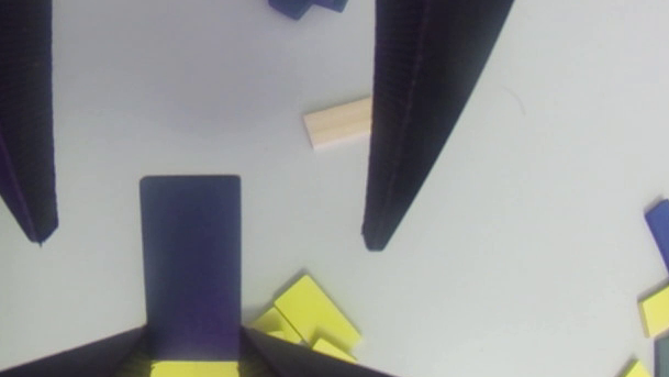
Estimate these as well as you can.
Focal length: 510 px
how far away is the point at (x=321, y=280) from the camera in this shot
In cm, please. 24.5
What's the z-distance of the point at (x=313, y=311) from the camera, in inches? 9.2
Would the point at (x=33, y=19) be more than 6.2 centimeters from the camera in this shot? Yes.
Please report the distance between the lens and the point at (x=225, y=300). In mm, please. 123
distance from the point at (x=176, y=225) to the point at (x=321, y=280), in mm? 136
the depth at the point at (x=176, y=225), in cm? 11.8
